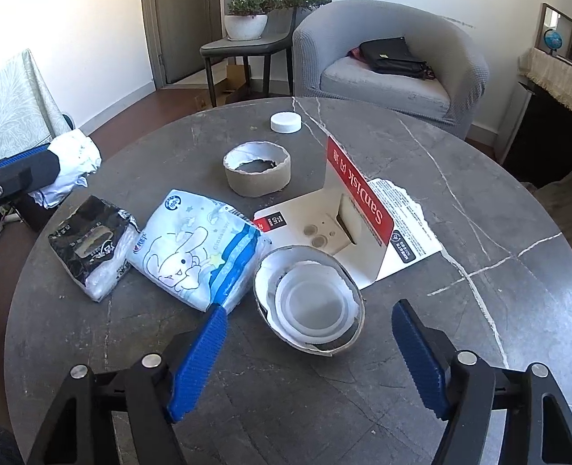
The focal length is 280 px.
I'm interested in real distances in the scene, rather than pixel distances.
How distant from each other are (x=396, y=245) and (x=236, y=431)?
0.133m

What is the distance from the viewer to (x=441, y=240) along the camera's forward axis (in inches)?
6.38

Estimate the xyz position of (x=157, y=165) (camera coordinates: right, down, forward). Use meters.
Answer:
(-0.120, -0.061, 0.229)

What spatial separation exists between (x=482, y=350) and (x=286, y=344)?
4.22 inches

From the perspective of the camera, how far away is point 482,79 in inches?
24.01

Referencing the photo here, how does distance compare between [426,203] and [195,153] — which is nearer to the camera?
[426,203]

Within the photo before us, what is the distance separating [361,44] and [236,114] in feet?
3.796

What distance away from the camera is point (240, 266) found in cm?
13.3

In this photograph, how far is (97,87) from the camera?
1440 millimetres

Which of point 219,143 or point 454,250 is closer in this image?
point 454,250

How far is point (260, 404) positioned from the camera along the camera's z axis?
106 millimetres

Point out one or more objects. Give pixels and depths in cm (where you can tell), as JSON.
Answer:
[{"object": "small white cap", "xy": [286, 123], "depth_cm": 25.1}, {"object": "short cardboard ring", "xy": [257, 169]}, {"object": "torn paper cup", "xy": [309, 301], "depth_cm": 12.7}, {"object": "black tissue pack", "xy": [90, 243], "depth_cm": 14.4}, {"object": "light blue wipes pack", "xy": [198, 249], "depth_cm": 13.9}, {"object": "round grey table", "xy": [466, 216], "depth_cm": 17.6}]

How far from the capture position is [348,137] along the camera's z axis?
0.813 feet

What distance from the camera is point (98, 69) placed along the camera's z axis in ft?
4.511

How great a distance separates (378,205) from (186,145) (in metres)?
0.204

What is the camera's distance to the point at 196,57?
212.0 centimetres

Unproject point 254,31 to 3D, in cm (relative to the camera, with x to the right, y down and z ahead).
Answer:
(-17.6, -99.0, 109.2)

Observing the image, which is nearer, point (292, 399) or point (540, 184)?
point (292, 399)
